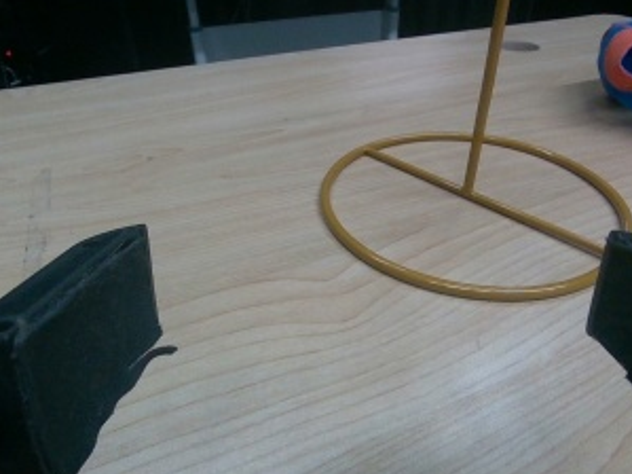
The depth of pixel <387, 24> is 1.78 meters.
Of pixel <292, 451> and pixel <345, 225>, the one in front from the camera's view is pixel <292, 451>.
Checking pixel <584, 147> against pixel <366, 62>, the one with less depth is pixel <584, 147>.
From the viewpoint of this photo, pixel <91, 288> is 0.07 meters away.
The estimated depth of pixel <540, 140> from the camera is 0.31 meters.
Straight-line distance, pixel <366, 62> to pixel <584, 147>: 0.25 meters.
